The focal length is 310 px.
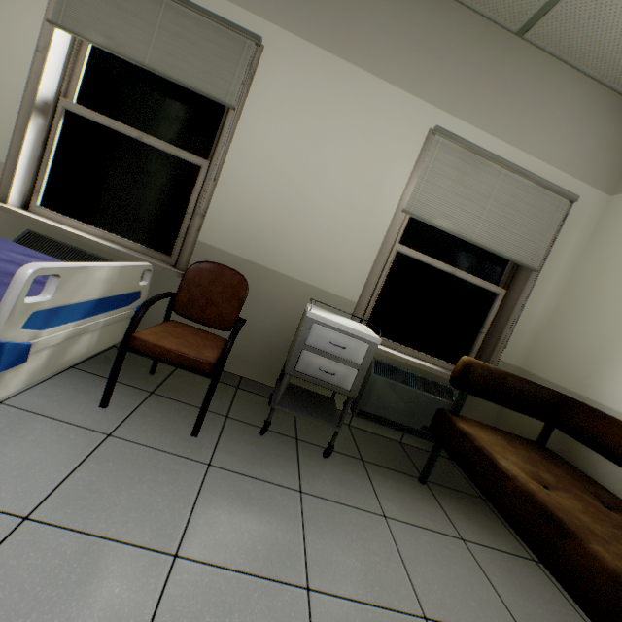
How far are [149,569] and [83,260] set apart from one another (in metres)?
2.04

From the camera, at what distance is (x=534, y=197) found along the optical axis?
8.20ft

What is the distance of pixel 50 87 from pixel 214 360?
2.27 metres

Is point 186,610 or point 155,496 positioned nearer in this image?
point 186,610

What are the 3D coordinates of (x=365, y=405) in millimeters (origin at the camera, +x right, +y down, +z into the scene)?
(451, 778, 2553)

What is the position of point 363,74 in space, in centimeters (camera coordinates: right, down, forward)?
(39, -174, 229)

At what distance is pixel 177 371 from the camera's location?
2418mm

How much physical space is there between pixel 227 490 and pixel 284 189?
1.99m

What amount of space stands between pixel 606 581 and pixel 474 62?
3072 mm

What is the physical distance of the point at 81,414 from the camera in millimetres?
1574

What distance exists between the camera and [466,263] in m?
2.76

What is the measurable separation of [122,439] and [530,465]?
219 cm

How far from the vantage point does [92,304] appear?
1.37 meters

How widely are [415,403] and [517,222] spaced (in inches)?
66.8

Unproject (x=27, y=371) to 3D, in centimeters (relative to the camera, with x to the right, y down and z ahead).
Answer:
(-101, 22, 111)

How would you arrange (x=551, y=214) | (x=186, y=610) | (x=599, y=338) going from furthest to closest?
1. (x=551, y=214)
2. (x=599, y=338)
3. (x=186, y=610)

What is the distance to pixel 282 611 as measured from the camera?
41.3 inches

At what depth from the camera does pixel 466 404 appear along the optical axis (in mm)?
2775

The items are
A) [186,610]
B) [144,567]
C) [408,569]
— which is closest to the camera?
[186,610]

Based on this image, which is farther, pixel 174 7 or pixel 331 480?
pixel 174 7

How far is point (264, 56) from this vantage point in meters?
2.21

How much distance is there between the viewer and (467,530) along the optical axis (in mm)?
1896

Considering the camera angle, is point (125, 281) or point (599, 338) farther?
point (599, 338)
